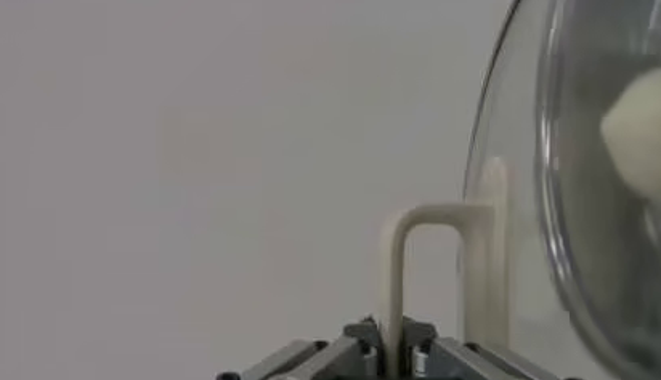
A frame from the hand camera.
Checking: how far is point (124, 132) from my camera right now, in cm? No need to be exact. Spell it out.
fifty-six centimetres
What's the 3D distance point (286, 156) to point (92, 63), in cm? No need to be exact. Spell it out.
twenty-three centimetres
From the camera, how far is point (437, 151), in cm? No need to be exact. Spell it out.
fifty-three centimetres
i need the depth for point (114, 109)
Measure in cm. No need to be exact. Spell it out.
fifty-seven centimetres
Find the distance between point (289, 100) and point (437, 151). Measure in cm. No need to be exact. Spell it out.
sixteen centimetres
distance from camera to point (92, 63), in cm? No need to be exact. Spell it out.
fifty-seven centimetres
Distance from point (114, 109) to point (130, 121), in cm? No need to be exact. Spell it out.
two centimetres
